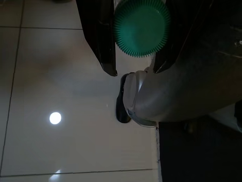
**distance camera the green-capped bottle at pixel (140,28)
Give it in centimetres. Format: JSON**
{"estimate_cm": 7.0}

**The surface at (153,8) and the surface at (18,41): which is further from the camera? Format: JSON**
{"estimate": "surface at (18,41)"}

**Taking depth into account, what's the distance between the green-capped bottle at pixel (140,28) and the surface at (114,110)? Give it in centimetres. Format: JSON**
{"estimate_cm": 50.8}

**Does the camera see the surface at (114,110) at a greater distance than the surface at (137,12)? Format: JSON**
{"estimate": true}

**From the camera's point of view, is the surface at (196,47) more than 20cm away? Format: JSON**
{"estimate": false}

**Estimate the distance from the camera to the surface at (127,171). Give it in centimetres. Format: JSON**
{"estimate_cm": 55.1}

